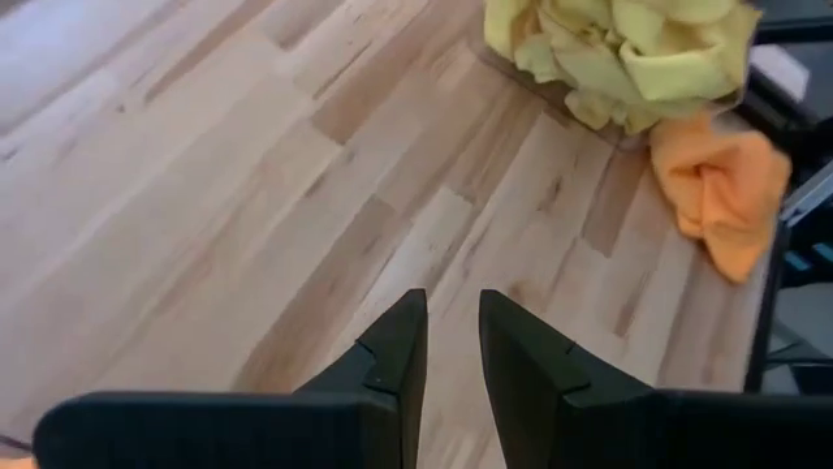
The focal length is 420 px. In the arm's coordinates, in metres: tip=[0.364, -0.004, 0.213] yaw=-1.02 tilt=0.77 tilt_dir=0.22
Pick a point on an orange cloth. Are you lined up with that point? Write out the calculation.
Orange cloth: pixel (721, 171)
Spot straight below the gripper: (344, 369)
Gap right in the image ≈ 0.365 m
Gap up in the image ≈ 0.196 m
Image right, in the arm's axes = (cos(yaw), sin(yaw)) = (cos(-1.02), sin(-1.02)) = (0.523, -0.852)
Image up, in the arm's axes = (-sin(yaw), cos(yaw)) = (0.852, 0.523)
Move = gap right * image right + gap up * image up = 0.365 * (0.523, -0.852) + 0.196 * (0.852, 0.523) = (0.358, -0.208) m
Goal = tip + move = (0.364, -0.004) + (0.358, -0.208) = (0.722, -0.212) m
Length of the move = sqrt(0.358^2 + (-0.208)^2) = 0.414 m
Lined up (within 0.02 m)? 0.414 >= 0.02, so no
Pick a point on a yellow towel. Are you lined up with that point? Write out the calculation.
Yellow towel: pixel (646, 54)
Spot straight below the gripper: (344, 369)
Gap right in the image ≈ 0.233 m
Gap up in the image ≈ 0.262 m
Image right, in the arm's axes = (cos(yaw), sin(yaw)) = (cos(-1.02), sin(-1.02)) = (0.523, -0.852)
Image up, in the arm's axes = (-sin(yaw), cos(yaw)) = (0.852, 0.523)
Move = gap right * image right + gap up * image up = 0.233 * (0.523, -0.852) + 0.262 * (0.852, 0.523) = (0.345, -0.061) m
Goal = tip + move = (0.364, -0.004) + (0.345, -0.061) = (0.709, -0.065) m
Length of the move = sqrt(0.345^2 + (-0.061)^2) = 0.350 m
Lined up (within 0.02 m)? 0.350 >= 0.02, so no
